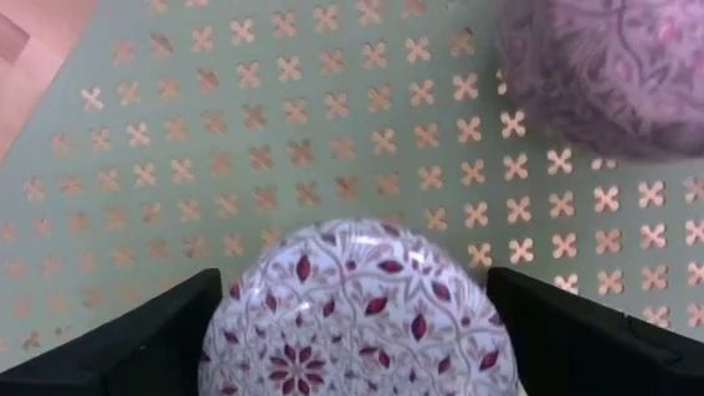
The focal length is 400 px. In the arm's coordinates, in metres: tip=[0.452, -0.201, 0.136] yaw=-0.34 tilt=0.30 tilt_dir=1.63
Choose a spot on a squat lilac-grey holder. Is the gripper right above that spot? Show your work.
Squat lilac-grey holder: pixel (360, 342)
Where the gripper would land: (365, 289)
Offset right in the image ~ 0.000 m
Offset up in the image ~ 0.000 m
Image right, in the arm's axes = (cos(yaw), sin(yaw)) = (cos(-0.34), sin(-0.34)) = (0.943, -0.333)
Image up, in the arm's axes = (-sin(yaw), cos(yaw)) = (0.333, 0.943)
Move = offset right * image right + offset up * image up = 0.000 * (0.943, -0.333) + 0.000 * (0.333, 0.943) = (0.000, 0.000) m
New position = tip + move = (0.452, -0.201) + (0.000, 0.000) = (0.452, -0.201) m
Distance to move = sqrt(0.000**2 + 0.000**2) = 0.000 m
Lined up (within 0.02 m)? 0.000 < 0.02, so yes
